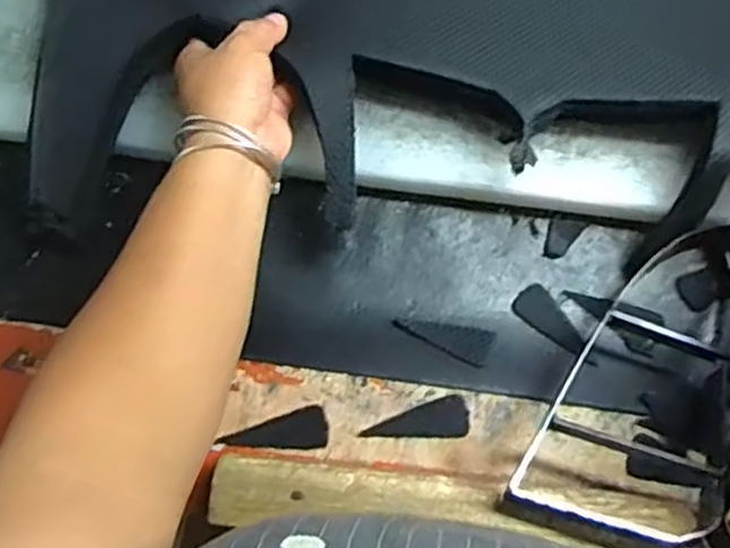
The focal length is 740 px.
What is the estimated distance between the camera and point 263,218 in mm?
447

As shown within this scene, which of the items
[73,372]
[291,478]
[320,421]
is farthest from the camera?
[320,421]

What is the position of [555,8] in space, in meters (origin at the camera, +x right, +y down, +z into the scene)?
(0.175, -0.243, 0.670)

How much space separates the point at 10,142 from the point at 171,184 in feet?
0.59

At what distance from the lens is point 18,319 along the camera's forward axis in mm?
517

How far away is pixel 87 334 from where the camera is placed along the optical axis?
0.38 m

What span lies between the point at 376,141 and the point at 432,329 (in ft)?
0.45

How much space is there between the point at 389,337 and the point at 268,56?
8.02 inches

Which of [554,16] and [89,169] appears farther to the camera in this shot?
[554,16]

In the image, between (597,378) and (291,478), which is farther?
(597,378)

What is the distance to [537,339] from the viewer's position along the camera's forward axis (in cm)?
51.1

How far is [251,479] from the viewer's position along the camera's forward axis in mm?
445

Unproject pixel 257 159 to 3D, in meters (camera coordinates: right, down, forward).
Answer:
(-0.065, -0.069, 0.446)

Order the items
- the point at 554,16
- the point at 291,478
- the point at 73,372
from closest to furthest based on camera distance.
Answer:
the point at 73,372
the point at 291,478
the point at 554,16

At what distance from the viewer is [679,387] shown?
496mm

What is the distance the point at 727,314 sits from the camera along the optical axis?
20.42 inches

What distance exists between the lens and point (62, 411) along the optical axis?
35.0cm

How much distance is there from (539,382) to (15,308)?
0.37m

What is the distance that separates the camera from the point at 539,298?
52.4cm

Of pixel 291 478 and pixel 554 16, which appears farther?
pixel 554 16

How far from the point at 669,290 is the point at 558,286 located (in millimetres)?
81

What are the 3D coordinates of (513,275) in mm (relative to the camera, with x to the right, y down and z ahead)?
(107, 1, 529)

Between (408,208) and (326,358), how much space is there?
12.8cm
